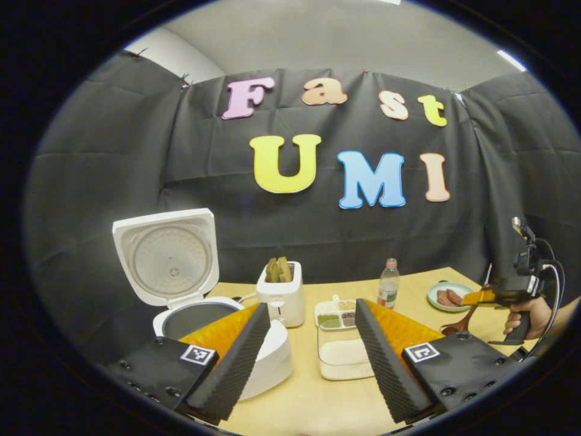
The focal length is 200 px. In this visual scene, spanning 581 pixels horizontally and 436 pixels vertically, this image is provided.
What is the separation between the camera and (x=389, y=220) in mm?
879

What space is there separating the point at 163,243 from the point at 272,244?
2.099 feet

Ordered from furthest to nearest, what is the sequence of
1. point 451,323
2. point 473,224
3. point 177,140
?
point 177,140
point 473,224
point 451,323

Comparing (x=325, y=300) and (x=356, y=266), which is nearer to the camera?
(x=325, y=300)

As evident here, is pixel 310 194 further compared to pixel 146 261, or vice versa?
pixel 310 194

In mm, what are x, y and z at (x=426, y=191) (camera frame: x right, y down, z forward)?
(708, -166, 824)

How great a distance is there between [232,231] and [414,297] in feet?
3.01

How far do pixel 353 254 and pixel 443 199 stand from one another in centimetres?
62.9

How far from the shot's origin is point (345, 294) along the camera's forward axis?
0.72 m

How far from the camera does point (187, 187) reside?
0.95 meters

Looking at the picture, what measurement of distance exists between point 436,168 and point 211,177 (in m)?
1.21

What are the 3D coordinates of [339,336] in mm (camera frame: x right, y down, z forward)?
(132, 392, 447)

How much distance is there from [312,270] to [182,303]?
698 millimetres

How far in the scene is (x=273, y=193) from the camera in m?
0.93

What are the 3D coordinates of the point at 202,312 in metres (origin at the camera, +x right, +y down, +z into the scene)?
(-0.251, 0.292, 0.434)

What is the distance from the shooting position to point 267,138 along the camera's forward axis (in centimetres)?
89.3

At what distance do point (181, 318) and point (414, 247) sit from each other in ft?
3.44

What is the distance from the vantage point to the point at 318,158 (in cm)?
90.1

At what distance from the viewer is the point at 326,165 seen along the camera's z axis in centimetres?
90.1

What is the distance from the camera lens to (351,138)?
876 millimetres

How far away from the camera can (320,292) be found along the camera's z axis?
76.6cm

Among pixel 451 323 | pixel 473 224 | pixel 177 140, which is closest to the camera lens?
pixel 451 323

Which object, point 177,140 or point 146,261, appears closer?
point 146,261
